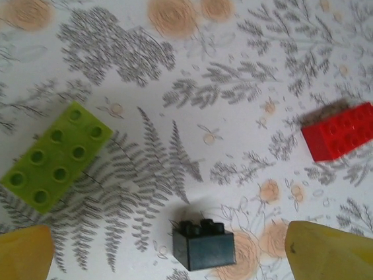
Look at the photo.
<question>How far is the small black plastic cube near column 202, row 243 from my fingertips? Answer in centimetres. Digits only.</question>
<answer>7.0</answer>
